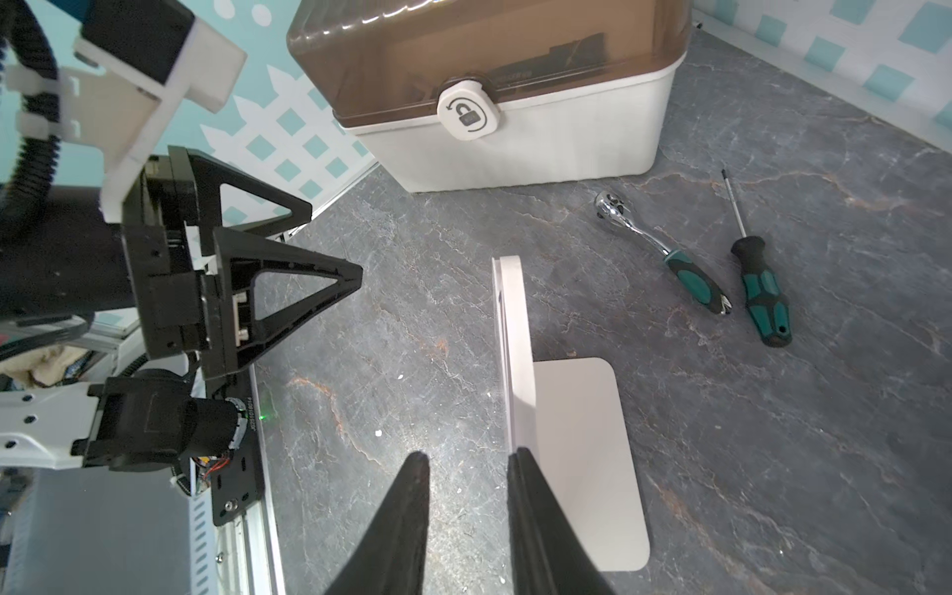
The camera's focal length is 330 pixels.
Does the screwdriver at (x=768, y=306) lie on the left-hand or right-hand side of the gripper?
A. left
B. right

B. right

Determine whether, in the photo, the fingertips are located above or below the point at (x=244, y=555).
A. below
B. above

B. above

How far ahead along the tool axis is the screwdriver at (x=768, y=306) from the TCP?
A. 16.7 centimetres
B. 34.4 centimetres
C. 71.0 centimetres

A. 16.7 centimetres

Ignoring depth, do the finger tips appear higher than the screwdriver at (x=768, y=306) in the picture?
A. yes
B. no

B. no

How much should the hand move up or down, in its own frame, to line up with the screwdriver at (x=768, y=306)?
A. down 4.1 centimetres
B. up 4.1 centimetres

A. down 4.1 centimetres

